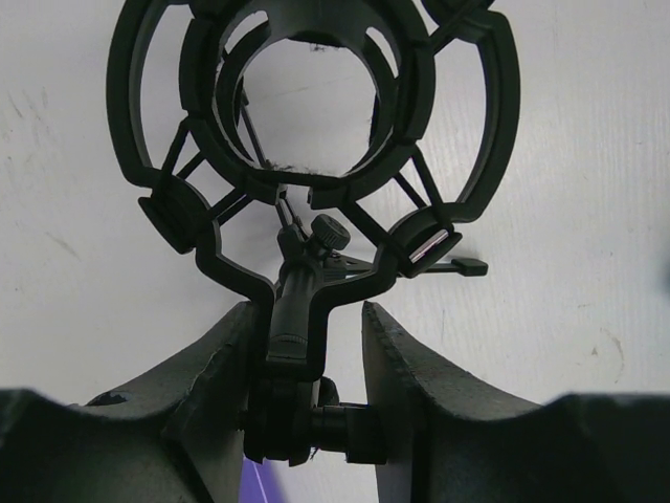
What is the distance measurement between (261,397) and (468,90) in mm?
228

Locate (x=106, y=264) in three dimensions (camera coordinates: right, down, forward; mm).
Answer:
(-155, 9, 301)

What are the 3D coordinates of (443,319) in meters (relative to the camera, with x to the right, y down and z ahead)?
(0.073, 0.046, 0.309)

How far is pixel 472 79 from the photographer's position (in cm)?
27.0

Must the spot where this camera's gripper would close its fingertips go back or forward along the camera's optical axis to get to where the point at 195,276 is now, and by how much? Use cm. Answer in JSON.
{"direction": "forward", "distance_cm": 15.4}

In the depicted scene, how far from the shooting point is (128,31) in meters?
0.104

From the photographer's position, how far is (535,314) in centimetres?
30.8

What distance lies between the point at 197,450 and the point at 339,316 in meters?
0.243

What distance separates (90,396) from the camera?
327 mm

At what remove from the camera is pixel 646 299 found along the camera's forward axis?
0.304 metres

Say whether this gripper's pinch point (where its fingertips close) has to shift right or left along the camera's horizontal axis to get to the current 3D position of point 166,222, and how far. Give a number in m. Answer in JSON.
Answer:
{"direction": "left", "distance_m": 0.037}

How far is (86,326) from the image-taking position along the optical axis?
312 millimetres

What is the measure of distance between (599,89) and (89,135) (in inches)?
12.24

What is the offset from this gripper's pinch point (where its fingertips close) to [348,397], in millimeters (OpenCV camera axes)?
(16, 84, 175)

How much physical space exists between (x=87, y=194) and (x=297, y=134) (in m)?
0.142

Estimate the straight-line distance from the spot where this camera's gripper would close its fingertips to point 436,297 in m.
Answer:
0.173

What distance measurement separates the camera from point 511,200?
0.946 ft

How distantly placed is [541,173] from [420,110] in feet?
0.675

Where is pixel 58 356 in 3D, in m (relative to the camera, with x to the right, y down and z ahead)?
(-0.201, 0.076, 0.319)

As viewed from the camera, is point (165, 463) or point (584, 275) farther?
point (584, 275)

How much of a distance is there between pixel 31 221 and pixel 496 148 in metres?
0.300

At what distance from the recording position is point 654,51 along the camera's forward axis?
0.266 meters

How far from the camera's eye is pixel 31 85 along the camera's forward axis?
27.2 cm

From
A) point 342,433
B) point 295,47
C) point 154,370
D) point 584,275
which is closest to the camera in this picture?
point 154,370

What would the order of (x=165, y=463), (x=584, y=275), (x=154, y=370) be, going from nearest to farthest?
1. (x=165, y=463)
2. (x=154, y=370)
3. (x=584, y=275)

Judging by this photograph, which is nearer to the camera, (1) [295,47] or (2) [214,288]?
(1) [295,47]

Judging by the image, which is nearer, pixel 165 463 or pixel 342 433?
pixel 165 463
